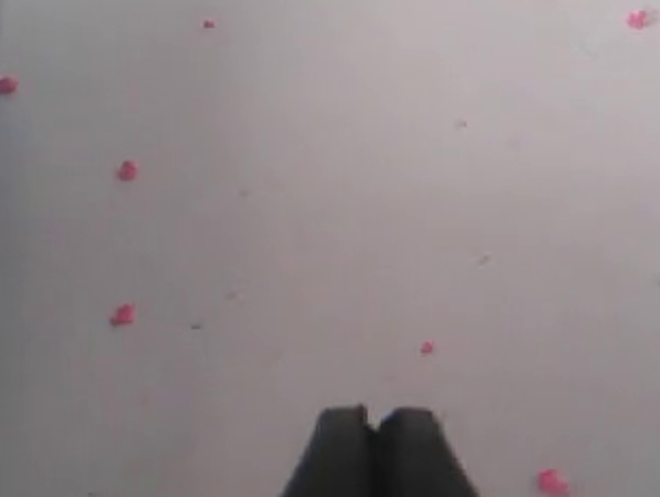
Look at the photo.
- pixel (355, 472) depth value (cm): 10.0
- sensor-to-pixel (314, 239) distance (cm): 33.0
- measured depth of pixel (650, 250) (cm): 30.9
